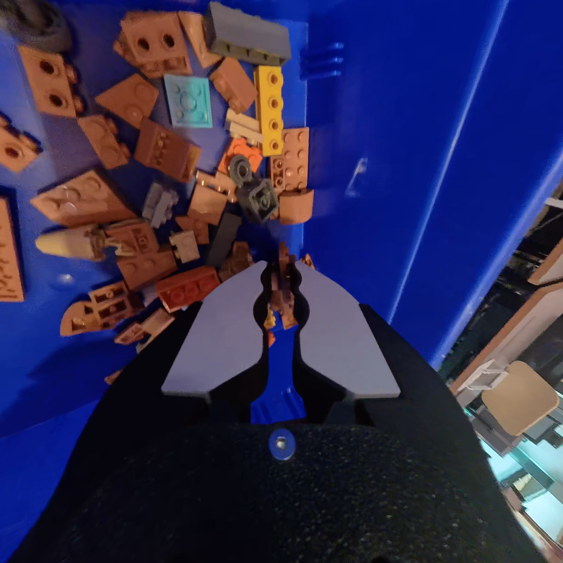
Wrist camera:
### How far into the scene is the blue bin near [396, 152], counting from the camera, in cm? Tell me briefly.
8.7 centimetres.

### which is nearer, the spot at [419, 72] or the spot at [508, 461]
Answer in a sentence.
That would be the spot at [419, 72].

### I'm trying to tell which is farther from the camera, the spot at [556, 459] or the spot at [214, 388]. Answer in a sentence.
I think the spot at [556, 459].

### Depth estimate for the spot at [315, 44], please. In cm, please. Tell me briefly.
Roughly 10.1 centimetres from the viewpoint.

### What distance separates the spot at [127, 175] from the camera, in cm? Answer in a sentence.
It's 10.2 centimetres away.

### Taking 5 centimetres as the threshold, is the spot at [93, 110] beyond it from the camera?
Yes.

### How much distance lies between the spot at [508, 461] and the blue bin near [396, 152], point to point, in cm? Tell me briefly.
About 716.1 centimetres apart.

